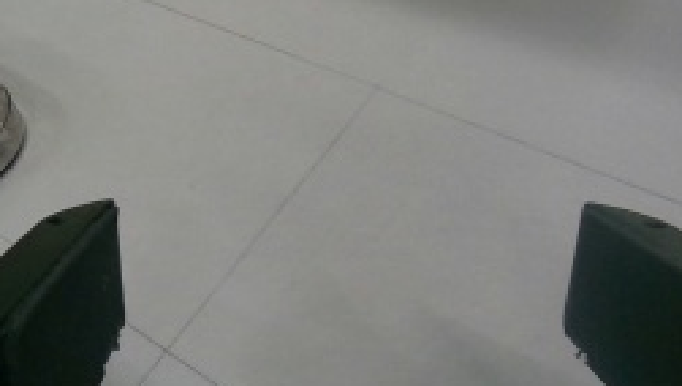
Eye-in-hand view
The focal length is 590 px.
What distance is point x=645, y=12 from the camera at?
0.189 meters from the camera.
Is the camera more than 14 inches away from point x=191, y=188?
No.
